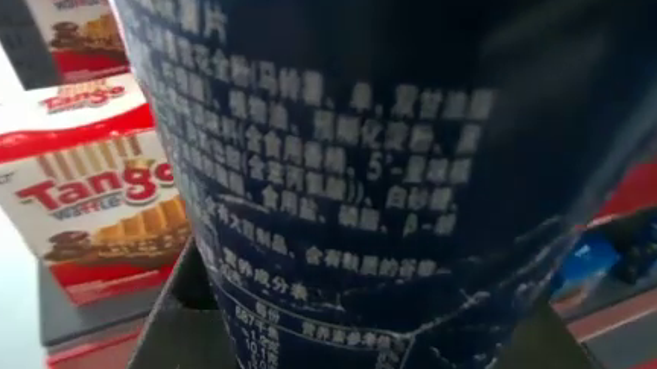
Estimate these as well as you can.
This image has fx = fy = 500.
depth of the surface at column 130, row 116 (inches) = 9.1
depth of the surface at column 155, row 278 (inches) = 12.5
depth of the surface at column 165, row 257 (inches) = 12.0
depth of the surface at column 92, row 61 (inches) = 16.6
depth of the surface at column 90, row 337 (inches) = 11.8
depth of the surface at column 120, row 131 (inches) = 9.0
